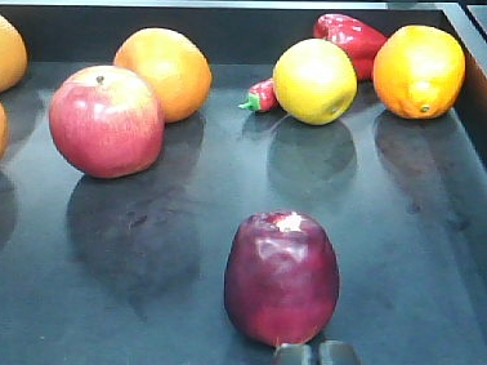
If this were one lens of a stereo pair, which would show the smaller disparity between left and right images: the lemon or the maroon apple located at x=281, y=276?
Answer: the lemon
If the red pepper located at x=351, y=38 were slid straight toward the pink-red apple located at x=106, y=121, would it move left or right across the image?
Answer: left
If some code reports x(the pink-red apple located at x=106, y=121) < x(the maroon apple located at x=281, y=276) for this photo, which way across the image, left or right, does its x-axis run?
Answer: right
Suppose the picture is shown in a mirror. Does the red pepper located at x=351, y=38 then appear on the left?
Answer: yes
